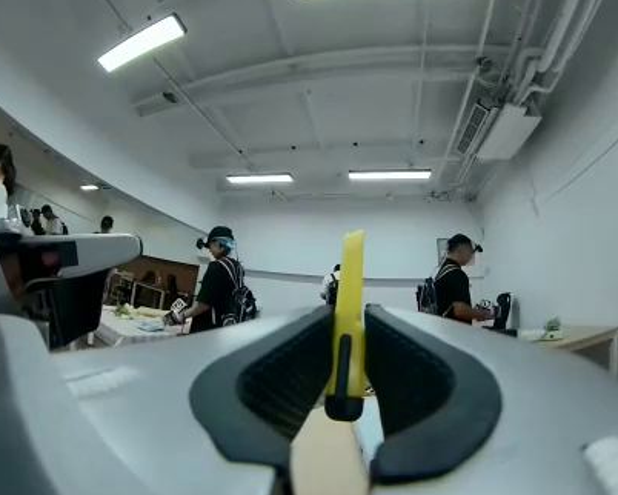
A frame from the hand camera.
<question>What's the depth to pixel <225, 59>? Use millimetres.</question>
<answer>approx. 2289 mm</answer>
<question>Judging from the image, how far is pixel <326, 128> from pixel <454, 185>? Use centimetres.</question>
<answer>approx. 261 cm</answer>
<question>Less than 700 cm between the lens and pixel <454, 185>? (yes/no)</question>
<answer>yes</answer>
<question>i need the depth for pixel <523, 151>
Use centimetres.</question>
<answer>approx. 219 cm</answer>
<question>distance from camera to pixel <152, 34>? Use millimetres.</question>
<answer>approx. 1300 mm</answer>
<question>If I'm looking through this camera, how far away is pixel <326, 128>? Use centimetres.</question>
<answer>approx. 326 cm</answer>
